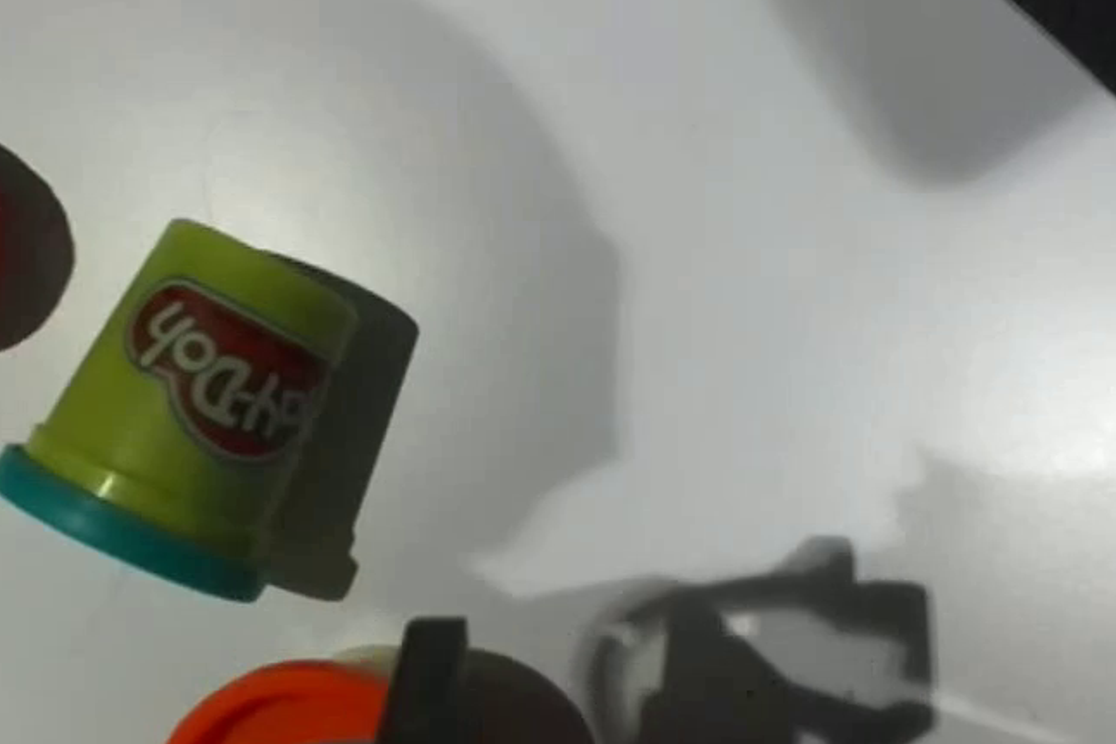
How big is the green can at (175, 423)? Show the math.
Physical size: about 5.6 cm
Edges: (115, 557), (254, 249)
Size in pixels = sqrt((254 - 115)^2 + (557 - 249)^2) = 338 px
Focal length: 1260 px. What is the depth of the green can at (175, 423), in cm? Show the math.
Distance = focal length * physical size / size in pixels = 1260 * 5.6 / 338 = 20.9 cm
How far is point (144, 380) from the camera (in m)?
0.21
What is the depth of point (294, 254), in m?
0.25
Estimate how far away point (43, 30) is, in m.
0.25
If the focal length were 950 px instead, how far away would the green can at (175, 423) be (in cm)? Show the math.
Distance = focal length * physical size / size in pixels = 950 * 5.6 / 338 = 15.7 cm
